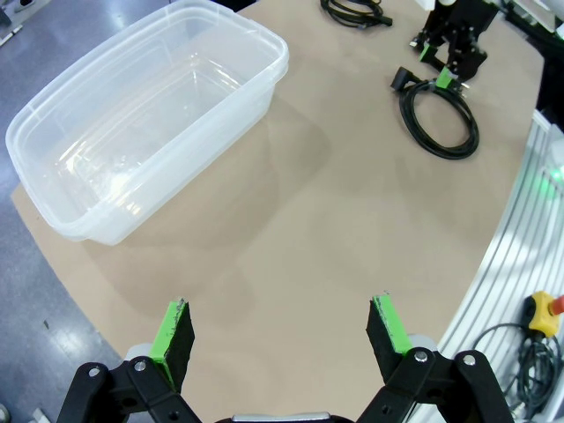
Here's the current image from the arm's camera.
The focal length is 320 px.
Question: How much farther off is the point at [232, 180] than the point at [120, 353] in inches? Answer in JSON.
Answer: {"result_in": 3}

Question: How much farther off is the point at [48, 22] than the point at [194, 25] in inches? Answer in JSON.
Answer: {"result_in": 51}

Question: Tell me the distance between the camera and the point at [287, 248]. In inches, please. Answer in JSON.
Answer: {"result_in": 15}

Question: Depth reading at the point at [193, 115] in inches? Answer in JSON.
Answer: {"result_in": 17}

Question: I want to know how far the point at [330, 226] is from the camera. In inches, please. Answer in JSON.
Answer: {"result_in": 15}

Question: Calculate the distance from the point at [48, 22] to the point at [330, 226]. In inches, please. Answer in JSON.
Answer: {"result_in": 110}

